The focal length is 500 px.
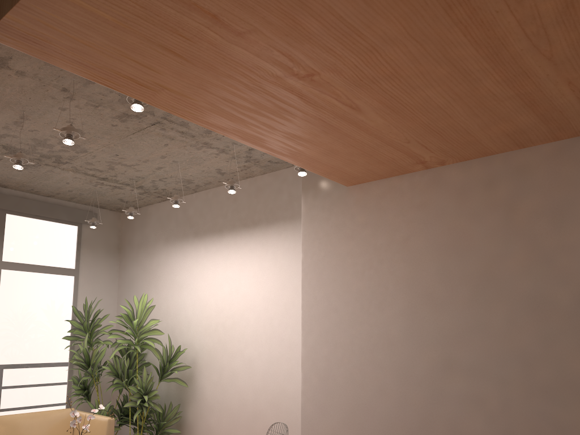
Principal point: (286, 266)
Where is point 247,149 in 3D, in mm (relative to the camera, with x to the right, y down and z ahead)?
(-369, -1120, 4795)

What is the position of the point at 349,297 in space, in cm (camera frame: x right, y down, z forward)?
(48, 24, 380)

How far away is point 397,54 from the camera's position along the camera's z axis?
2.07m

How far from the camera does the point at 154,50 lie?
2057 mm

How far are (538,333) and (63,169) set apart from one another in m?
4.86

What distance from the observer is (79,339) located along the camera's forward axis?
617 centimetres

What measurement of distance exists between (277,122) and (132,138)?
2.29 metres

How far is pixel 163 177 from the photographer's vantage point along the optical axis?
5.69 metres

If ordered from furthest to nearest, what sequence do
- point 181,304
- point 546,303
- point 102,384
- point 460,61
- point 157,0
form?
point 102,384, point 181,304, point 546,303, point 460,61, point 157,0

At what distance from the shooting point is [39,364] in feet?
20.7

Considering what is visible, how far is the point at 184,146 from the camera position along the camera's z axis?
475 centimetres

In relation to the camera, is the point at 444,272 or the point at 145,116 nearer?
the point at 444,272

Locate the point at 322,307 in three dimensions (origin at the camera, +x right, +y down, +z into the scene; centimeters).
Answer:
(29, 33, 395)

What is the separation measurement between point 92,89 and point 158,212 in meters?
3.19

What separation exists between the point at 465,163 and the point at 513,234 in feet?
1.90

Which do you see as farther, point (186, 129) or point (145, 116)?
point (186, 129)

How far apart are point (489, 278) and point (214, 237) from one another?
140 inches

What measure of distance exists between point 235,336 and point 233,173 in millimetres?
1805

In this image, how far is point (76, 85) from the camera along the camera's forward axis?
359cm

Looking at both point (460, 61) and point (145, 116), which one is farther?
point (145, 116)

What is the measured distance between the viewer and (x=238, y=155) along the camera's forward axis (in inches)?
196

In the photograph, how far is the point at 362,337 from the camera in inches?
145

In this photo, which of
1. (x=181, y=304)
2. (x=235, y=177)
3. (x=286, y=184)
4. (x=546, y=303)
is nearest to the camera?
(x=546, y=303)
